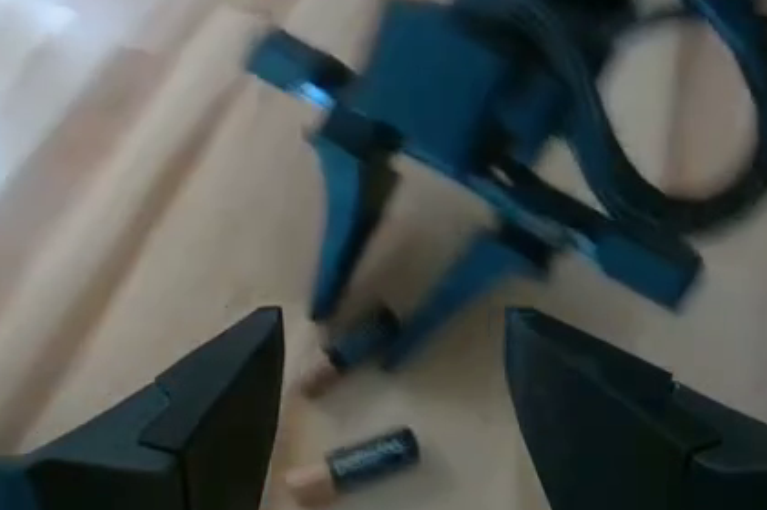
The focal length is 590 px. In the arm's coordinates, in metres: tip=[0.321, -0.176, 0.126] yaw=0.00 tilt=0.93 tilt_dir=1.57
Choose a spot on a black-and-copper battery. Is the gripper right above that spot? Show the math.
Black-and-copper battery: at (363, 463)
Going straight down, the gripper lands at: (380, 479)
Offset right in the image ≈ -0.007 m
Offset up in the image ≈ 0.005 m
Image right, in the arm's axes = (cos(yaw), sin(yaw)) = (cos(0.00), sin(0.00)) = (1.000, 0.000)
Image up, in the arm's axes = (-sin(yaw), cos(yaw)) = (0.000, 1.000)
Move = offset right × image right + offset up × image up = -0.007 × (1.000, 0.000) + 0.005 × (0.000, 1.000) = (-0.007, 0.005) m
New position = tip + move = (0.321, -0.176) + (-0.007, 0.005) = (0.314, -0.171) m
Length of the move = √((-0.007)² + 0.005²) = 0.009 m
Lined up (within 0.02 m)? 0.009 < 0.02, so yes
